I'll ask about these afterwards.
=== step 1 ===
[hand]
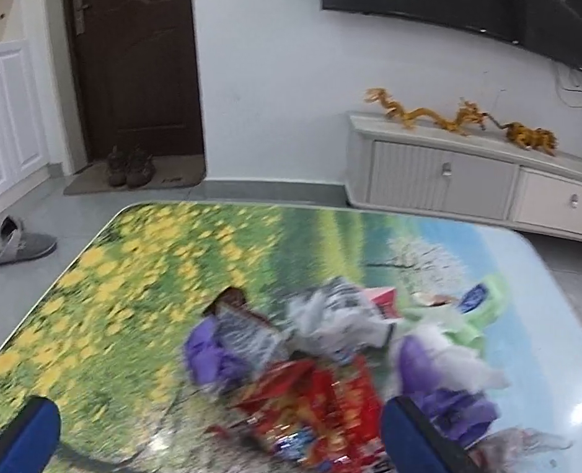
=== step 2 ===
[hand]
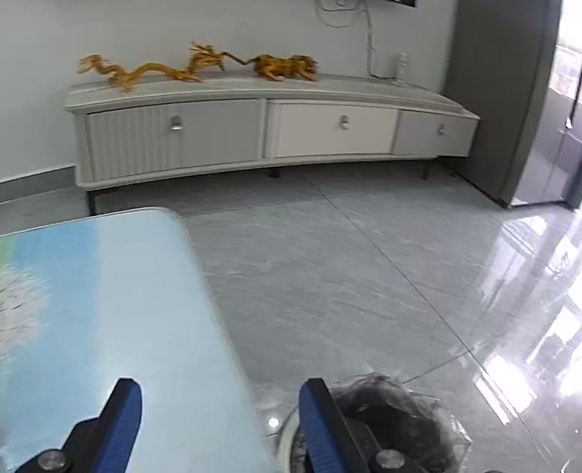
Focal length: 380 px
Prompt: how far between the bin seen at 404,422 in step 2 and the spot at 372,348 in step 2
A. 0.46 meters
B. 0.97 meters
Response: A. 0.46 meters

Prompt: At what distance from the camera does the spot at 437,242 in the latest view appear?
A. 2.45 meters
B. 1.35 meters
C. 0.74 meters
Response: B. 1.35 meters

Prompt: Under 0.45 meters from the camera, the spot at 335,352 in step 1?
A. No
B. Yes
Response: B. Yes

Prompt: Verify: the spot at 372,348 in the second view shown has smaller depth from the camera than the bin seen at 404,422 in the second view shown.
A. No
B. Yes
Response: A. No

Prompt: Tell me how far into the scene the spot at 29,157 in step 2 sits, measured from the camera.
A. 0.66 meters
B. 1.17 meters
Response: B. 1.17 meters

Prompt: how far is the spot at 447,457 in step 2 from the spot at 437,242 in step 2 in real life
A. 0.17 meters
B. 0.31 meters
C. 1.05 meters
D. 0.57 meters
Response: C. 1.05 meters

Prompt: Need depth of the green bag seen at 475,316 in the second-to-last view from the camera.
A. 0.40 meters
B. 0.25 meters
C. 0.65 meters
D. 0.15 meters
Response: B. 0.25 meters

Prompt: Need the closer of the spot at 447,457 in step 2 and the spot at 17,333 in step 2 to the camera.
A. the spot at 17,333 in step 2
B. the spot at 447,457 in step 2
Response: A. the spot at 17,333 in step 2

